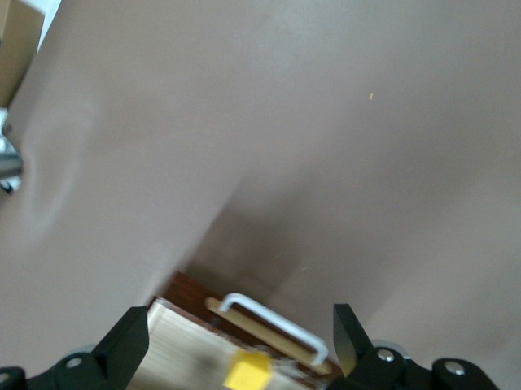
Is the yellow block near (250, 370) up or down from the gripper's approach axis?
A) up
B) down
B

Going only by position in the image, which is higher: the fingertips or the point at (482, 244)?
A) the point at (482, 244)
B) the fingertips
A

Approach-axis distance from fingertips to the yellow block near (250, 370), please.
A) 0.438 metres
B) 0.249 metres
B

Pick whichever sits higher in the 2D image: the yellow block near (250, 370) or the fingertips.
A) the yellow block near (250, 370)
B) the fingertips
B

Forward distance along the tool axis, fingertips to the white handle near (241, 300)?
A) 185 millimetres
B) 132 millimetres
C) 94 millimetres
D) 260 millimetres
D

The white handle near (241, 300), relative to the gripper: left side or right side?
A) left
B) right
A

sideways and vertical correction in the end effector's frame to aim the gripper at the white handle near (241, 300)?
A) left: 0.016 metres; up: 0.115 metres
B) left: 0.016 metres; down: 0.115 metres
B

